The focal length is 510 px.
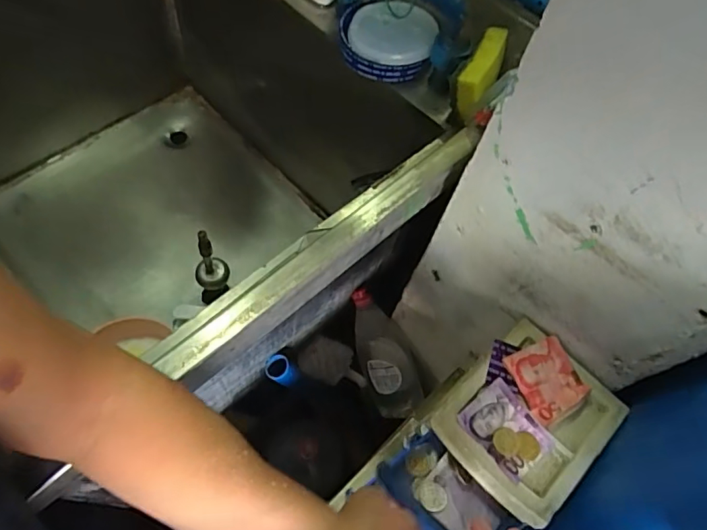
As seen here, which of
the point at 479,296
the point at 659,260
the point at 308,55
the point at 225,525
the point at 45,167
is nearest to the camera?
the point at 225,525

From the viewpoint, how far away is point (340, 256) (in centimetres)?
47.8

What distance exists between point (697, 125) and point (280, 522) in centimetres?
37.6

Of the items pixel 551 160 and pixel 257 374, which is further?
pixel 257 374

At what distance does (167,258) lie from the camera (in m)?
0.916

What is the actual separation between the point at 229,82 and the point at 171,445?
0.841 metres

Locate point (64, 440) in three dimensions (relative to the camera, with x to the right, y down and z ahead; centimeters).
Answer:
(-17.6, 10.7, 30.4)

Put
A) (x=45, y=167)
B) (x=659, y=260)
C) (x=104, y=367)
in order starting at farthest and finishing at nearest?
(x=45, y=167) → (x=659, y=260) → (x=104, y=367)

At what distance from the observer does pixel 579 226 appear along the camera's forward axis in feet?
1.451

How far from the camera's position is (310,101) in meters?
0.808

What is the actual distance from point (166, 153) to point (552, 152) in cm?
85.6

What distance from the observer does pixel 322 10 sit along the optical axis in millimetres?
687

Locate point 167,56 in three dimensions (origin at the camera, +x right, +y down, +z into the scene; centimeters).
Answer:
(-37.2, -41.6, 100.6)

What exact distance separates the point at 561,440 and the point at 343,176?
60.4 cm

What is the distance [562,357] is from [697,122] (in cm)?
29.3

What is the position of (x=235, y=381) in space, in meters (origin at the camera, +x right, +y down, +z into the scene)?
(-0.164, 0.161, 0.700)

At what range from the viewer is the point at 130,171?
1.015 meters

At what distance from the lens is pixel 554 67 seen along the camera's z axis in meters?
0.371

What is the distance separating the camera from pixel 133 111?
41.96 inches

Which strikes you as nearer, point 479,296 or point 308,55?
point 479,296

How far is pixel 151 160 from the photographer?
3.403ft

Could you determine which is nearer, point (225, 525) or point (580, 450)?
point (225, 525)

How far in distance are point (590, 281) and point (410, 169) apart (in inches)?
8.04
